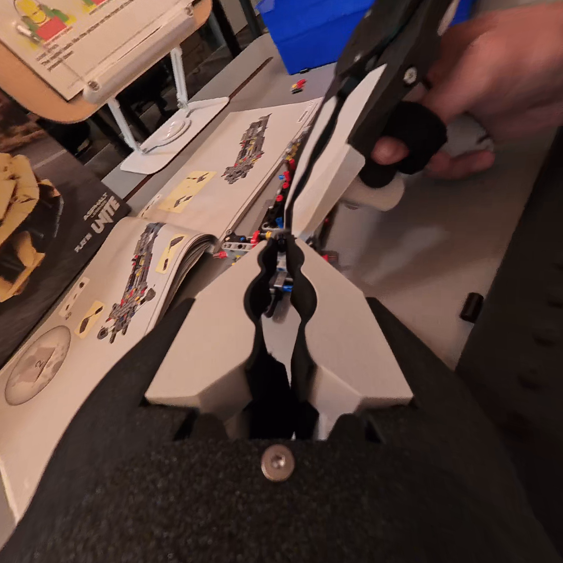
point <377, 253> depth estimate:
207 mm
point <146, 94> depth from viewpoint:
2110 mm
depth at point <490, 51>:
125 mm
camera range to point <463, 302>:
165 mm
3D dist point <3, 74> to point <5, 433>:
403 mm
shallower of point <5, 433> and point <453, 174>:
point <453, 174>
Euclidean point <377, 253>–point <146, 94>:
2659 mm
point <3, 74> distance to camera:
320 mm
